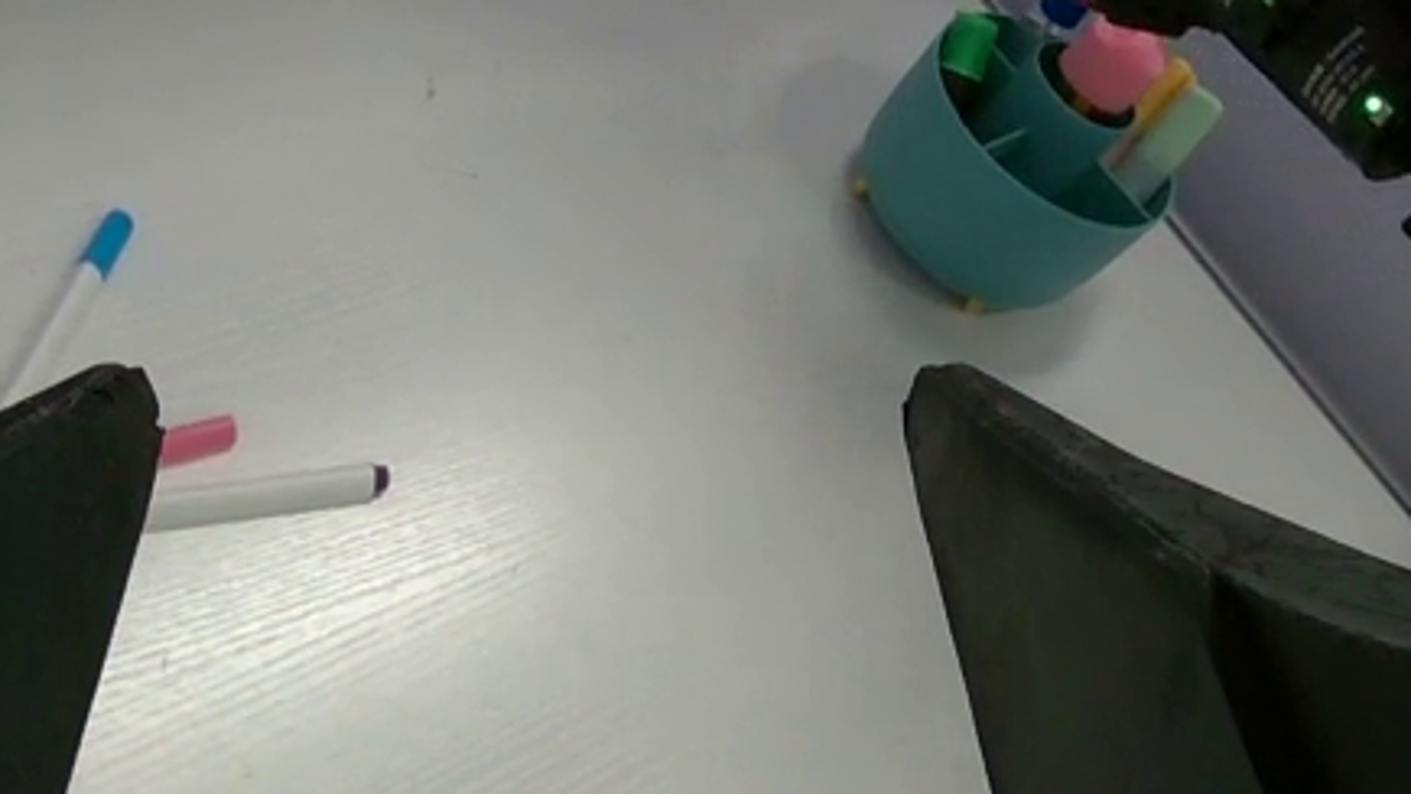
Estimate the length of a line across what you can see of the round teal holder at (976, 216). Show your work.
Real size ≈ 13.7 cm
Edge pixels: (911, 72), (1087, 277)
Apparent size = √((1087 − 911)² + (277 − 72)²) = 270 px
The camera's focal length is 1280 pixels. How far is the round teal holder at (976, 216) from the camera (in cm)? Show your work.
Depth = focal length × real size ÷ apparent size = 1280 × 13.7 ÷ 270 = 64.9 cm
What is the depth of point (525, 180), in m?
0.616
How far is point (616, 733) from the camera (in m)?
0.466
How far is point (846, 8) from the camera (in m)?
0.819
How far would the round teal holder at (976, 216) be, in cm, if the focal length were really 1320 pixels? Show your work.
Depth = focal length × real size ÷ apparent size = 1320 × 13.7 ÷ 270 = 67.0 cm
